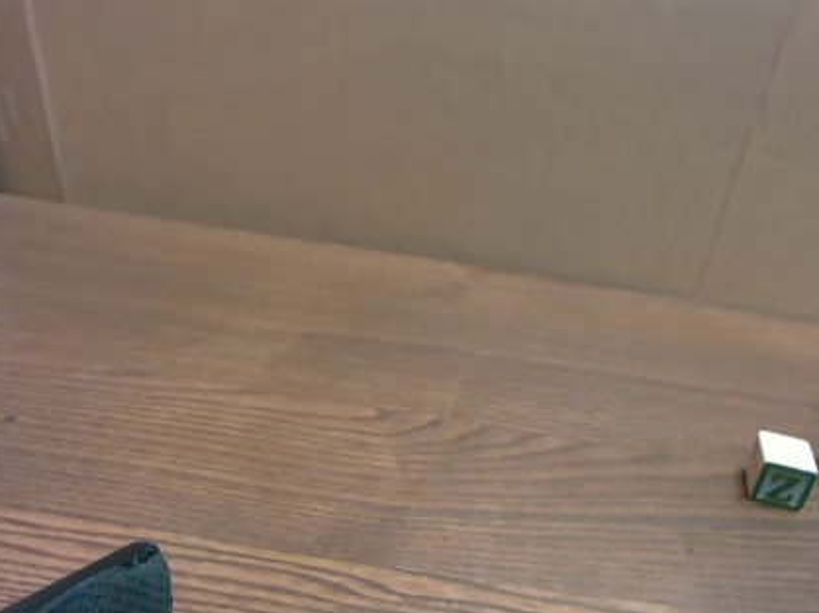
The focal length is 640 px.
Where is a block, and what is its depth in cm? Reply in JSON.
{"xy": [784, 472], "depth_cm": 36.2}
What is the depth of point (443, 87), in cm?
54.6
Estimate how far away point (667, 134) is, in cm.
54.7
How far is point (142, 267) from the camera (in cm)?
52.8
